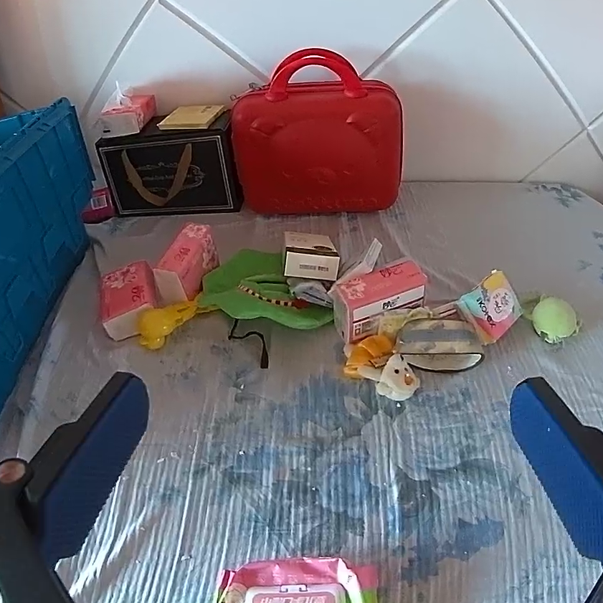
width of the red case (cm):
29.4
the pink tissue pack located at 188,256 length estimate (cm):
13.1
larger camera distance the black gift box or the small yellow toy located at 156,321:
black gift box
